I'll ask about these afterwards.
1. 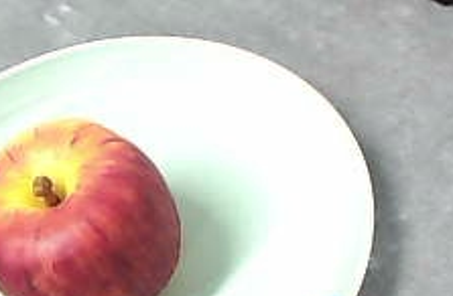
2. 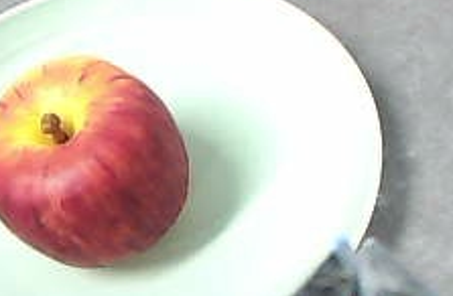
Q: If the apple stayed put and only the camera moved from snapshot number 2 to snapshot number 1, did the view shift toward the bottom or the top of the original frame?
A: the top
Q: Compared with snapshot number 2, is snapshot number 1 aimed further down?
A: no
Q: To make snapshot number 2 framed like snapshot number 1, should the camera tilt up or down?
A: up
